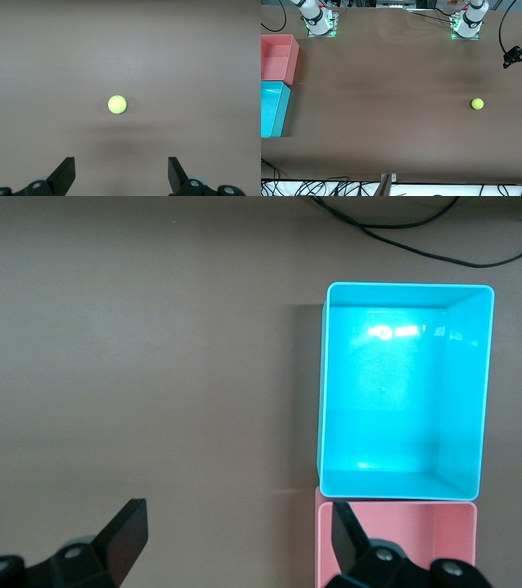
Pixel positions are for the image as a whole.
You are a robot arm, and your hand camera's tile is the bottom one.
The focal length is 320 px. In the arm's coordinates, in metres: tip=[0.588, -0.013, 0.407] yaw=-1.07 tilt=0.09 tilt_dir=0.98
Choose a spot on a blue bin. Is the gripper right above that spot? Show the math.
Blue bin: at (322, 400)
Going straight down, the gripper lands at: (264, 416)
Offset right in the image ~ 0.096 m
Offset up in the image ~ 0.033 m
Image right, in the arm's axes = (cos(yaw), sin(yaw)) = (cos(-1.07), sin(-1.07)) = (0.480, -0.877)
Image up, in the arm's axes = (-sin(yaw), cos(yaw)) = (0.877, 0.480)
Move = offset right * image right + offset up * image up = 0.096 * (0.480, -0.877) + 0.033 * (0.877, 0.480) = (0.075, -0.068) m
New position = tip + move = (0.588, -0.013) + (0.075, -0.068) = (0.663, -0.081) m
Distance to move = sqrt(0.075**2 + (-0.068)**2) = 0.101 m
Lined up (within 0.02 m)? 0.101 >= 0.02, so no
